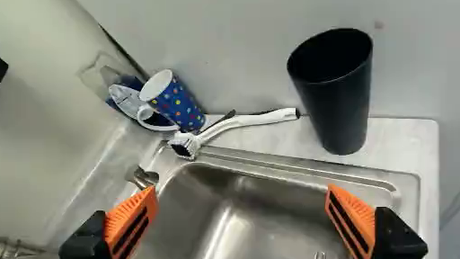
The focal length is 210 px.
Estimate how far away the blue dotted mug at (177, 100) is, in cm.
47.2
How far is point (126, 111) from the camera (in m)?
0.50
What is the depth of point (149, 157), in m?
0.58
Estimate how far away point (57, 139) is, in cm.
44.9
